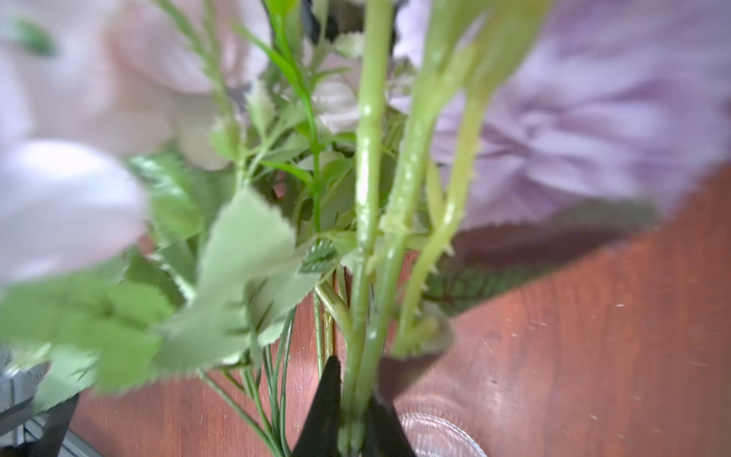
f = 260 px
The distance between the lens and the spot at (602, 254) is 15cm.
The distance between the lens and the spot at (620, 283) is 14cm.
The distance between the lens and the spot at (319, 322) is 21cm.
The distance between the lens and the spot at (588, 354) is 15cm.
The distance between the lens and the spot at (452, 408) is 18cm.
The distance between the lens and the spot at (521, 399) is 16cm.
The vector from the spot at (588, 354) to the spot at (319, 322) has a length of 18cm.
